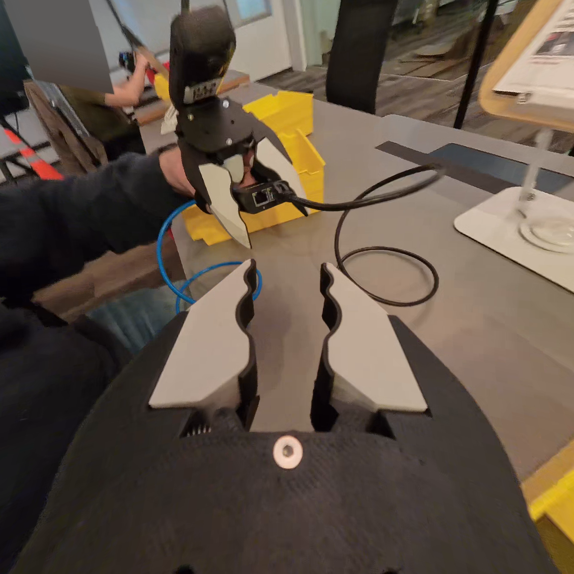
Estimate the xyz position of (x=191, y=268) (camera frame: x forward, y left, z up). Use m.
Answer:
(0.499, 0.197, 0.039)

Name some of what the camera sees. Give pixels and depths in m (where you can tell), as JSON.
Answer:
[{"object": "blue cord", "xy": [161, 248]}, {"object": "switch", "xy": [261, 198], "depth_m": 0.239}]

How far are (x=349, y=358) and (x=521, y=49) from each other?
47.6 cm

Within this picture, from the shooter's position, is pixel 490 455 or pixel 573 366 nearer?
pixel 490 455

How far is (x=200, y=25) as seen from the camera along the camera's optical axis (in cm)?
16.6

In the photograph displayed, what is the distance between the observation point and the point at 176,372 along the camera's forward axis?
71 mm

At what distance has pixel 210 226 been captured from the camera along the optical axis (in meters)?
0.493

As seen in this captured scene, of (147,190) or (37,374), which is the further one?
(147,190)

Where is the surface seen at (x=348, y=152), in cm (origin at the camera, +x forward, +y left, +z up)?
(66.6, -16.9, 37.1)

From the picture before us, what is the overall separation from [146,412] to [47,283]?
471mm

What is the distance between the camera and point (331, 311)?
0.103m

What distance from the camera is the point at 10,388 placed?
22.1 cm

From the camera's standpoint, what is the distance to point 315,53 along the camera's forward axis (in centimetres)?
426.5

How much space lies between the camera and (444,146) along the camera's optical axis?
22.84 inches

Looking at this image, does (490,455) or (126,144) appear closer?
(490,455)

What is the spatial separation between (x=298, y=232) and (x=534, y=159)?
365mm

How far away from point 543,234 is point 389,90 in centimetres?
339.3

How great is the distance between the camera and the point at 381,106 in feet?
8.461
